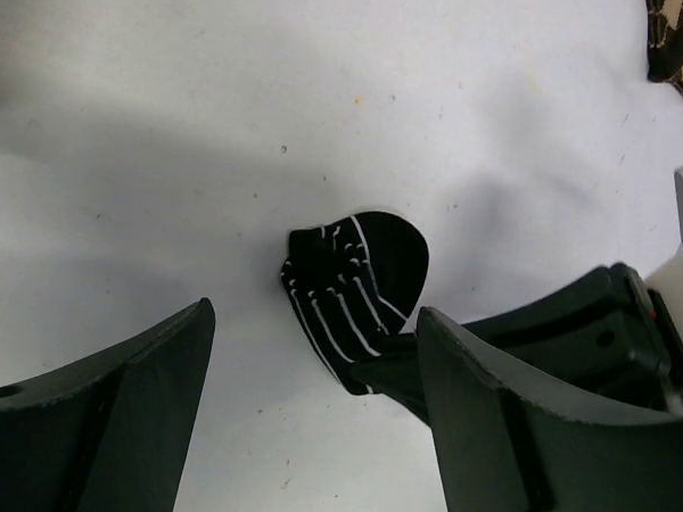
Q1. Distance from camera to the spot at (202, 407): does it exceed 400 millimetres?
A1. No

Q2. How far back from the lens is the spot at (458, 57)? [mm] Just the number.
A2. 234

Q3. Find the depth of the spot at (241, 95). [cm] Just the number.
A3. 16.8

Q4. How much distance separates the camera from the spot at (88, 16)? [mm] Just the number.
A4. 132

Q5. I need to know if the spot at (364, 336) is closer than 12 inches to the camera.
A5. Yes

